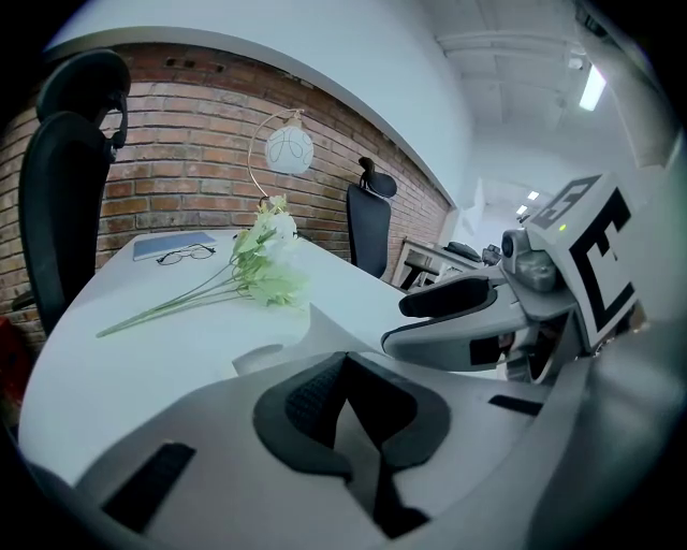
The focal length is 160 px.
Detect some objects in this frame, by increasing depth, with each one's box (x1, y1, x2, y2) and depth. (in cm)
white artificial flower: [258, 238, 297, 264], 18.5 cm
white artificial flower: [266, 212, 296, 241], 22.4 cm
white artificial flower: [268, 196, 287, 211], 24.2 cm
white globe lamp: [247, 110, 313, 198], 31.9 cm
black office chair: [347, 157, 439, 290], 77.4 cm

